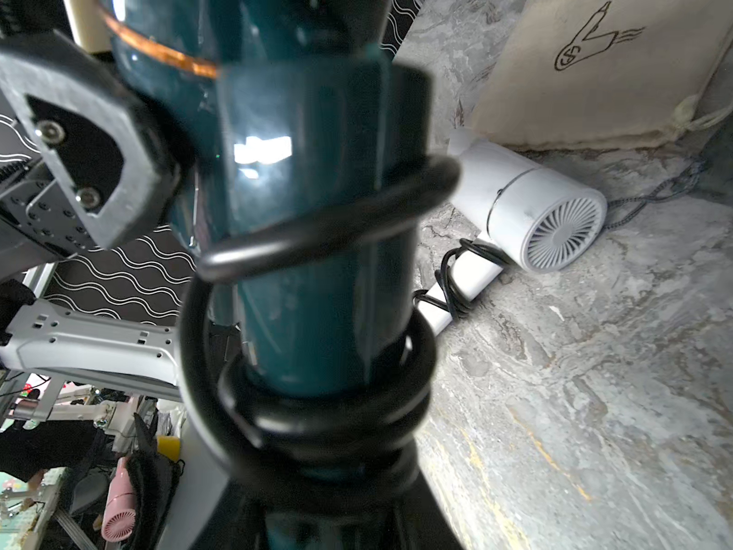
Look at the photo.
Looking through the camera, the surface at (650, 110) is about 25.5 cm away.
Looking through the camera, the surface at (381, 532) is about 6.1 cm away.
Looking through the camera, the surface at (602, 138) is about 27.8 cm away.
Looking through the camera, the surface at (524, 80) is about 36.2 cm away.
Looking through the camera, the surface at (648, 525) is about 18.9 cm away.
